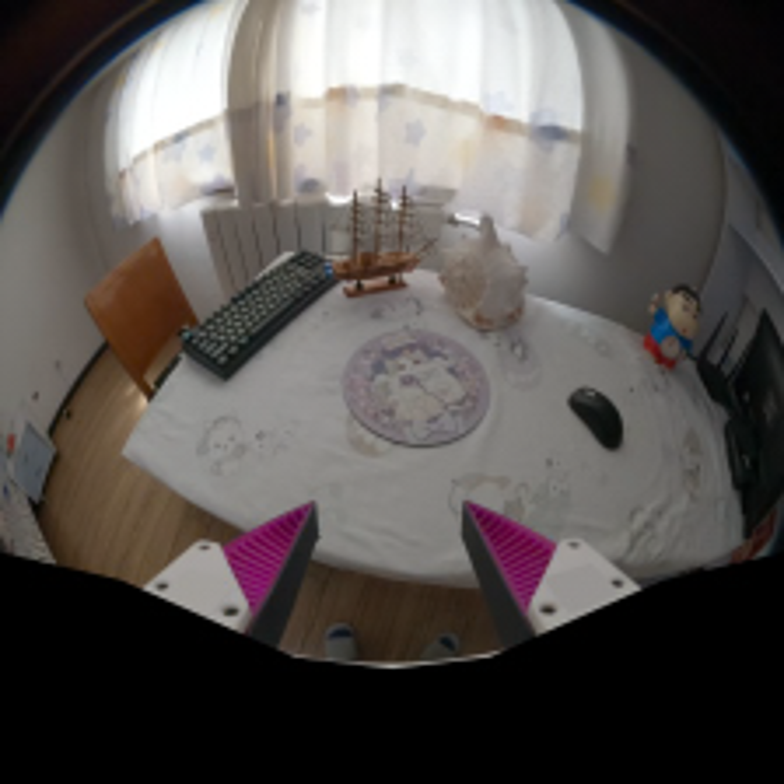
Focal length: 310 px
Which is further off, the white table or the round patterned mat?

round patterned mat

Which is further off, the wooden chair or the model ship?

wooden chair

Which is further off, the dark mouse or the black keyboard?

black keyboard

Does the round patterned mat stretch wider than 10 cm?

Yes

